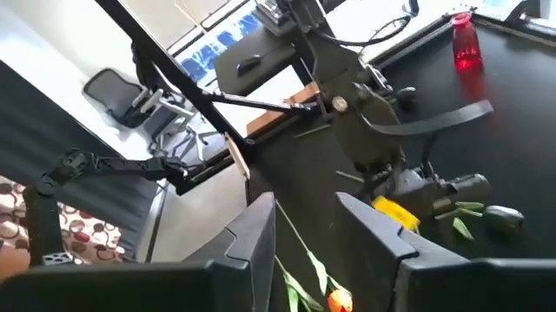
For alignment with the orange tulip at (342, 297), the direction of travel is right.
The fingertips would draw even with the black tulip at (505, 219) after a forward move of 22.6 centimetres.
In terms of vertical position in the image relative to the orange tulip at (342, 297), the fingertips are further up.
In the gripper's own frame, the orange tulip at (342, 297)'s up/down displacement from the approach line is 29.5 centimetres down.
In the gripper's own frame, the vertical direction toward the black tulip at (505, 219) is down.
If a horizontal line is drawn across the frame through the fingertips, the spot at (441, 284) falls below it.
